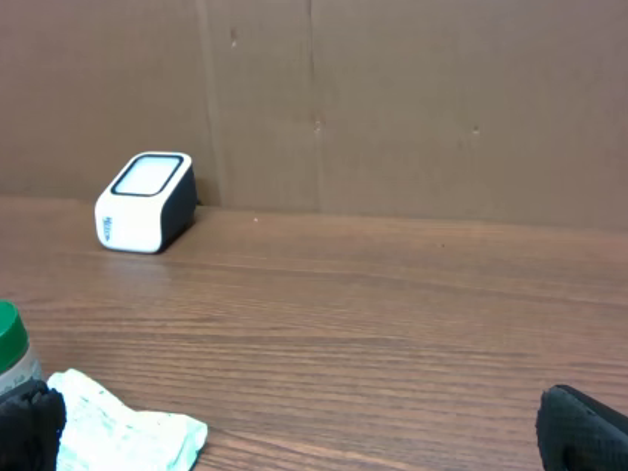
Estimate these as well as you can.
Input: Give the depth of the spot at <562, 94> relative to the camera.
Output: The distance between the lens and the spot at <562, 94> is 52.6 cm.
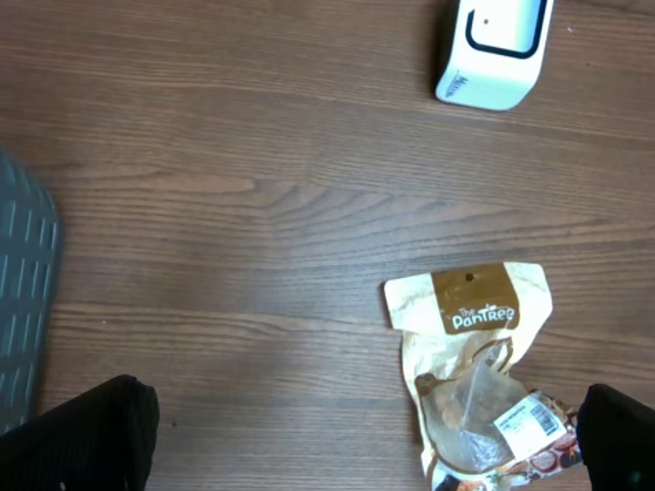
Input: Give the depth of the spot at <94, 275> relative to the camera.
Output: The distance between the lens and the spot at <94, 275> is 40.0 cm.
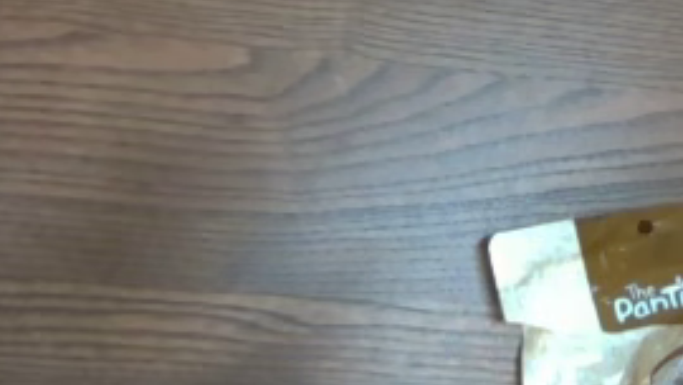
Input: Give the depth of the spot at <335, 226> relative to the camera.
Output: The distance between the lens and the spot at <335, 226> is 41.8 cm.
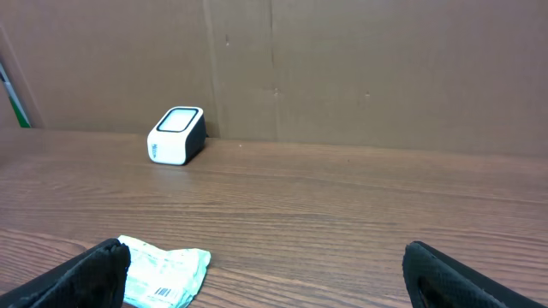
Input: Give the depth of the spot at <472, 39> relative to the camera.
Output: The distance between the lens and the spot at <472, 39> is 47.9 cm.
